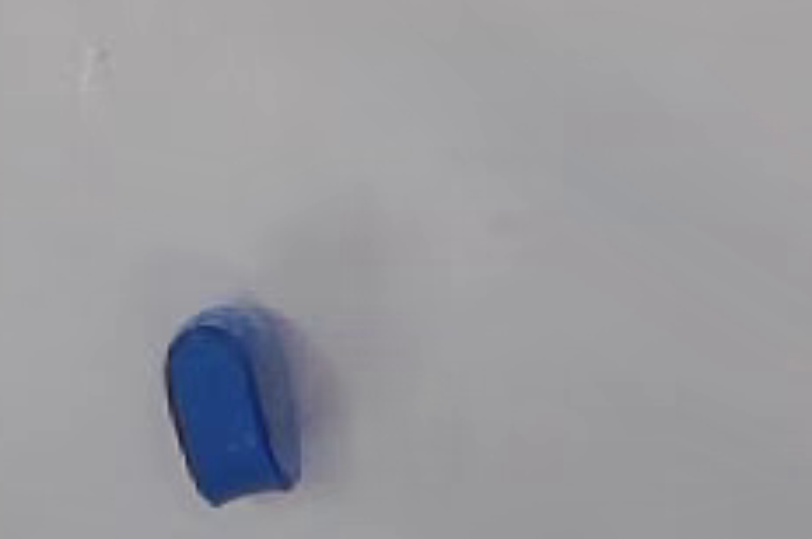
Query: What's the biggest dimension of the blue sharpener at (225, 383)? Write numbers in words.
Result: Thirty-seven millimetres
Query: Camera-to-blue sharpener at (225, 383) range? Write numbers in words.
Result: Three hundred thirty-nine millimetres
